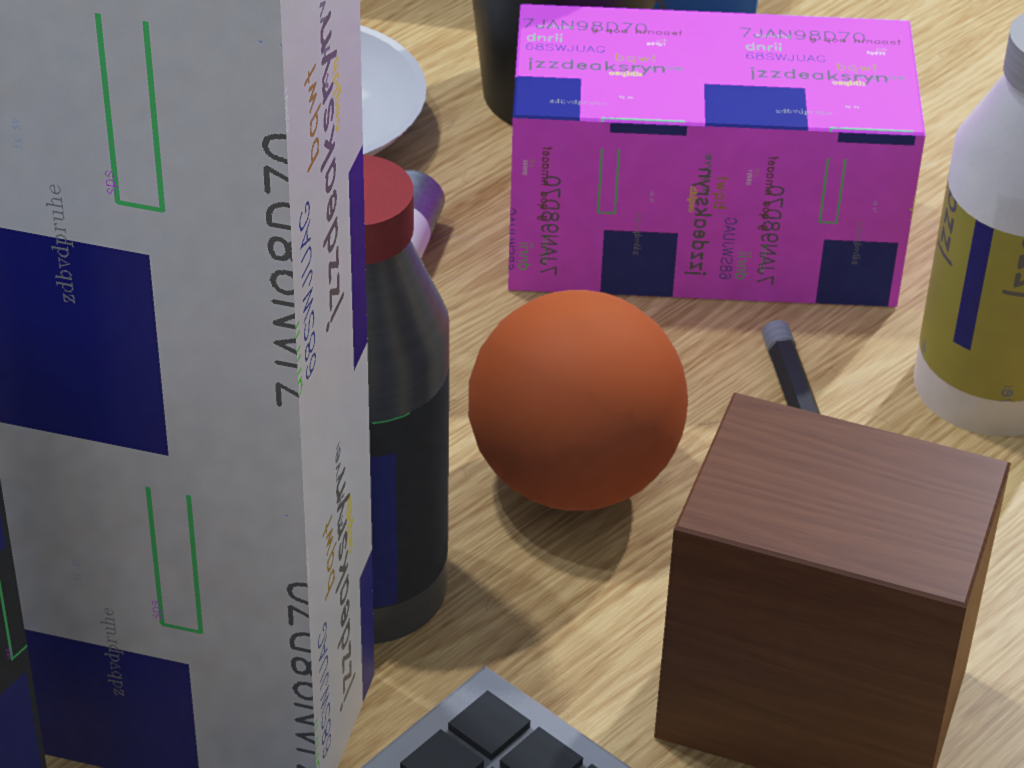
Q: How much farther into the scene does point [370, 115] lie than point [38, 620] in m? Number only.
A: 0.257
Q: Compute the depth of the ball located at [577, 400] in camera coordinates. Report lengths in m. Number only.
A: 0.722
Q: How much depth separates point [243, 186] from the block located at [824, 592] in m? Number only.
A: 0.104
